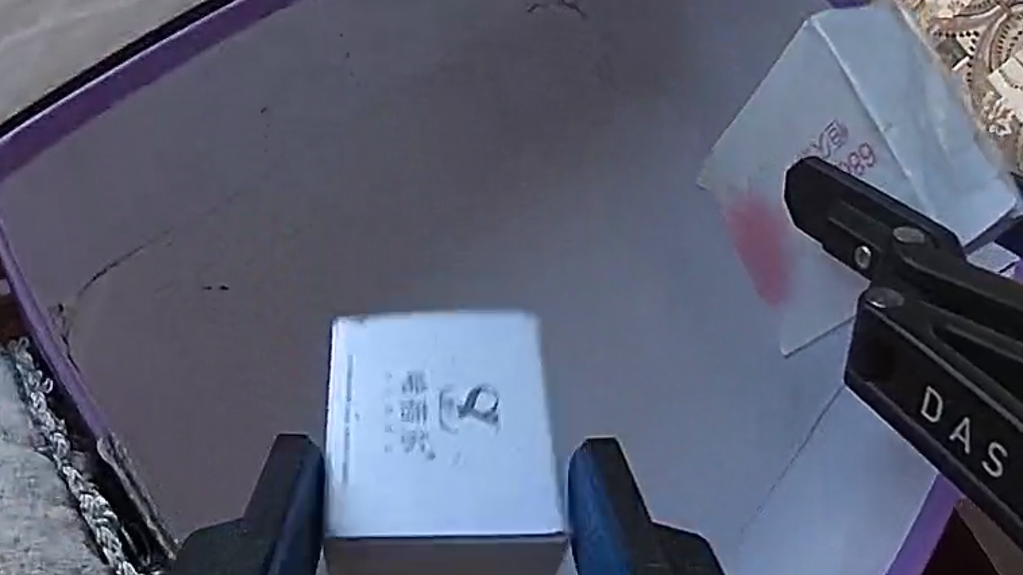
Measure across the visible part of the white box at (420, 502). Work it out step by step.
Physical span ≈ 3.1 cm
Endpoints: (327, 504), (563, 499)
Span in the image = √((563 − 327)² + (504 − 499)²) = 236 px
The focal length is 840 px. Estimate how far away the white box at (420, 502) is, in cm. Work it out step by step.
Distance from the camera = focal length × physical span / span in the image = 840 × 3.1 / 236 = 11.0 cm
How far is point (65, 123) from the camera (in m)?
0.19
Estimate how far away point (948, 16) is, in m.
0.88
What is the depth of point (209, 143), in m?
0.26
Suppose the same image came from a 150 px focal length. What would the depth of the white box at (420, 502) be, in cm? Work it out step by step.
Distance from the camera = focal length × physical span / span in the image = 150 × 3.1 / 236 = 2.0 cm
